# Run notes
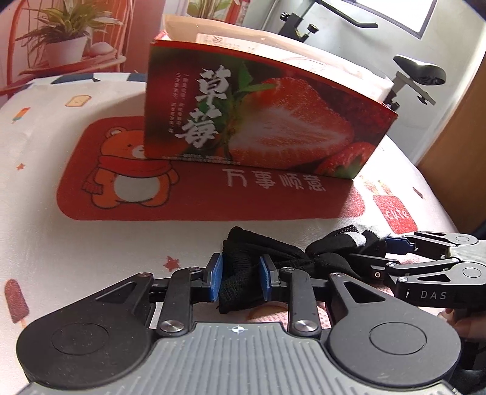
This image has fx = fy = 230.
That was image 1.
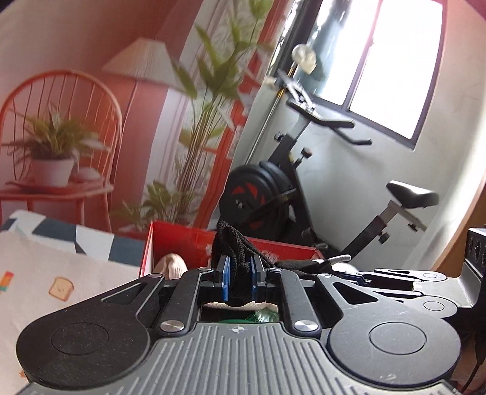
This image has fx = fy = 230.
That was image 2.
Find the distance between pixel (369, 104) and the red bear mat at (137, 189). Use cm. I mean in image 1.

27.4

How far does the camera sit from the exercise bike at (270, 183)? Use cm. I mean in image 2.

116.0

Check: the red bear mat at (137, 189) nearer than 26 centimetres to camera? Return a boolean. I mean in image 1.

True

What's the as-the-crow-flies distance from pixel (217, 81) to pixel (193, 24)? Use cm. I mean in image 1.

5.8

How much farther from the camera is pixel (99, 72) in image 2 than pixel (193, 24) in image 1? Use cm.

30.0

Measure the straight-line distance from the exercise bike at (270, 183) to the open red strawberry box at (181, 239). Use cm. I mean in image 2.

86.6

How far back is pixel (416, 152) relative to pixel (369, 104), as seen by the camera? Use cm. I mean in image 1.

70.2

